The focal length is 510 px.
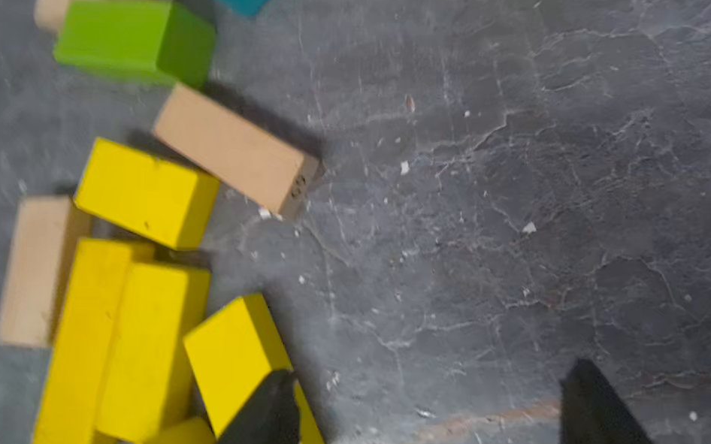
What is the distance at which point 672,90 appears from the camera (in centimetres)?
16.3

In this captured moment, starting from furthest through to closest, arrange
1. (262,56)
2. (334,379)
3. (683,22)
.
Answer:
(262,56) > (334,379) > (683,22)

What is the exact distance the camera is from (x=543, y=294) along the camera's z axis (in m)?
0.178

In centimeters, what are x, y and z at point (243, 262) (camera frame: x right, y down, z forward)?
(-4.6, 1.4, 22.9)

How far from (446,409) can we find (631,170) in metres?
0.103

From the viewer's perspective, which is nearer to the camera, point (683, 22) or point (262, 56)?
point (683, 22)

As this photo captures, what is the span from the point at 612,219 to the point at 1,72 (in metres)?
0.324

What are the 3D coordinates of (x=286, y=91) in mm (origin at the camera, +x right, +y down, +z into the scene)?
(-30, -56, 226)

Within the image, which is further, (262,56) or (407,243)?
(262,56)

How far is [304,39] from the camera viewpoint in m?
0.225

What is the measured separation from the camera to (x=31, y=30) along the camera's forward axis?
0.296 meters

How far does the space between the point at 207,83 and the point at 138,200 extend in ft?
0.187

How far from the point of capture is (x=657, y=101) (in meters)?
0.164

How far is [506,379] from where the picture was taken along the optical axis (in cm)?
18.2

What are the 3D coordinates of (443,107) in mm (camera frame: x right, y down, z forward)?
(36, -43, 197)

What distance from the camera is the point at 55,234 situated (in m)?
0.252

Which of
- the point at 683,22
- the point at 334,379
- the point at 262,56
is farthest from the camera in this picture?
the point at 262,56

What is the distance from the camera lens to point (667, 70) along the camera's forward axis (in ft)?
0.536

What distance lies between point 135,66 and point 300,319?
12.2cm

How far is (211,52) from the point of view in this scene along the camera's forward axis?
0.243 m

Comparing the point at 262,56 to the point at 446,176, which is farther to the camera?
the point at 262,56

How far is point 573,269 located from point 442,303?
0.049m

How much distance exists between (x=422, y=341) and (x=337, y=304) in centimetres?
3.6
